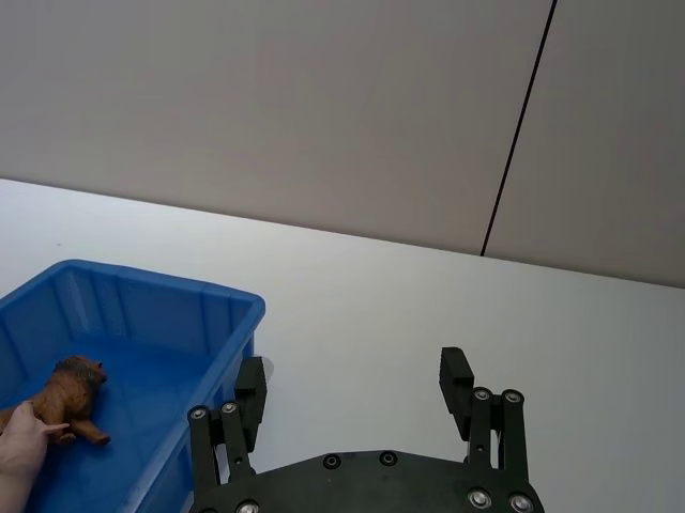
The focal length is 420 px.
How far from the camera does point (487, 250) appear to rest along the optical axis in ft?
1.829

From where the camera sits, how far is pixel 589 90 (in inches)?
17.44

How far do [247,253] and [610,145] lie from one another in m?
0.433

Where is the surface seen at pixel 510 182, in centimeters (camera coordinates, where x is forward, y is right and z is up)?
(50.8, 20.5, 9.0)

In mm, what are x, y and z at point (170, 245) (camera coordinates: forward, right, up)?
(514, -208, 14)

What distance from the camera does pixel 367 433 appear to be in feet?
1.039

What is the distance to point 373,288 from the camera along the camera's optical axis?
1.555ft

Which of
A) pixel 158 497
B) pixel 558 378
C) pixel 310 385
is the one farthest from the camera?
pixel 558 378

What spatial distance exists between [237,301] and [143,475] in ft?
0.467

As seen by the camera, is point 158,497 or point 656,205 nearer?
point 158,497

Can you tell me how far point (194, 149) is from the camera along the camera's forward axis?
563mm

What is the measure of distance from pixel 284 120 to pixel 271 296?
0.224 m

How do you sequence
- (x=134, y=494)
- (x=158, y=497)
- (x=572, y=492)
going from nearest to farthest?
(x=134, y=494) < (x=158, y=497) < (x=572, y=492)

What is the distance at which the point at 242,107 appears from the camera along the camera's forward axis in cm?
52.3

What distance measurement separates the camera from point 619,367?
39.9 centimetres

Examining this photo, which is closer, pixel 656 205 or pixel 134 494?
pixel 134 494

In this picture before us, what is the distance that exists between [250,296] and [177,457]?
125 mm

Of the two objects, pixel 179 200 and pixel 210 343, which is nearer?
pixel 210 343

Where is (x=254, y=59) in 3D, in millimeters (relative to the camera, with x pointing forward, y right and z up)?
(492, -101, 232)

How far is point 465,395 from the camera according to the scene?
0.150 m

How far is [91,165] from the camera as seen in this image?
1.981ft

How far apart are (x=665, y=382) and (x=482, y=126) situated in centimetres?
31.4

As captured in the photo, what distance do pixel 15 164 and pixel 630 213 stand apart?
84.5cm
